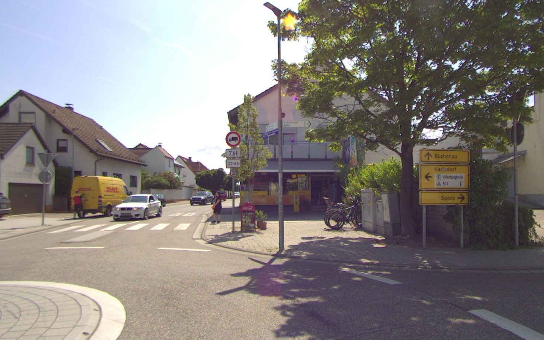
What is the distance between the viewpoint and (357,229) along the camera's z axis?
1295 centimetres

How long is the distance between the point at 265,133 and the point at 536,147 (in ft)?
70.1

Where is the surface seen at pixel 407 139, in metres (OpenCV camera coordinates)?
(3.85, -0.82, 10.14)

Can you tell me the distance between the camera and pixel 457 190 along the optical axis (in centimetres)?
945

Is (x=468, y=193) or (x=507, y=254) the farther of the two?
(x=468, y=193)

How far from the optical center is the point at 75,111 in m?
41.9

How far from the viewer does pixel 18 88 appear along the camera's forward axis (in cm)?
3267

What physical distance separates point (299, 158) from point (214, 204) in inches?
294

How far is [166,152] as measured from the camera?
56.9 meters

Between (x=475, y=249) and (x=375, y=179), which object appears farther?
(x=375, y=179)

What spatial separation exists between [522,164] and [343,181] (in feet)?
44.1

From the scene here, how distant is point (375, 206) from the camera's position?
40.7ft

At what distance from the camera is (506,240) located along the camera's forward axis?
9462mm

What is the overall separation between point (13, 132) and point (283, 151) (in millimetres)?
18453

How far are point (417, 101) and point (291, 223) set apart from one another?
6861 millimetres

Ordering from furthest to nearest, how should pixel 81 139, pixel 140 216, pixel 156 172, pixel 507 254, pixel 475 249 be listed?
1. pixel 156 172
2. pixel 81 139
3. pixel 140 216
4. pixel 475 249
5. pixel 507 254

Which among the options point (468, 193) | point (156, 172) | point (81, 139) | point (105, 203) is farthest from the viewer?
point (156, 172)

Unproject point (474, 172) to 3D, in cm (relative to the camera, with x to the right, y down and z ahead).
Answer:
(547, 8, 952)

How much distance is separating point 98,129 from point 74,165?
9.88 metres

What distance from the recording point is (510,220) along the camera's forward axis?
385 inches

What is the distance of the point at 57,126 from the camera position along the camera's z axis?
110ft

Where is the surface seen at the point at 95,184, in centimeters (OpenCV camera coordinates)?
(-1130, 92, 2369)

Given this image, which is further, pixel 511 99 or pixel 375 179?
pixel 375 179
